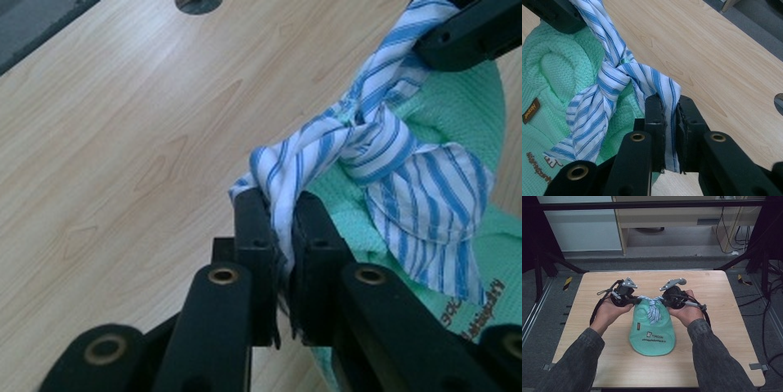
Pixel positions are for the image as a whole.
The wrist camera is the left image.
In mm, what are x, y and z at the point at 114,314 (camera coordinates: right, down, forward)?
(-96, 77, 230)

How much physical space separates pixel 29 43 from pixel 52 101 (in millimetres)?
1007

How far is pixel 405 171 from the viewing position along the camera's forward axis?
11.0 cm

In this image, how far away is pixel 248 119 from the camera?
297 mm

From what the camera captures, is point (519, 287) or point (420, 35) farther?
point (519, 287)

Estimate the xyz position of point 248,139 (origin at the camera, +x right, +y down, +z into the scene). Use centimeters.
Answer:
(-1.0, -4.4, 28.9)

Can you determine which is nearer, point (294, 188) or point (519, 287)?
point (294, 188)

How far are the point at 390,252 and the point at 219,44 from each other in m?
0.28

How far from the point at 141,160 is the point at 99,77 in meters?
0.10

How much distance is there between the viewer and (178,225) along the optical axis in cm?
25.7

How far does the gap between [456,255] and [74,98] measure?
12.21 inches

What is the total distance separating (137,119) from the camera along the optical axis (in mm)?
297

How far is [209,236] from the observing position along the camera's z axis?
0.831 feet

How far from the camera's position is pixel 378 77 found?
0.11m

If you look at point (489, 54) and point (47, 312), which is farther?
point (47, 312)

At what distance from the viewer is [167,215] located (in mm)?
260

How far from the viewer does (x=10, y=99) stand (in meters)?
0.30

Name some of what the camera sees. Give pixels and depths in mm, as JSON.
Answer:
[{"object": "striped cloth", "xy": [283, 193], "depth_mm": 90}]
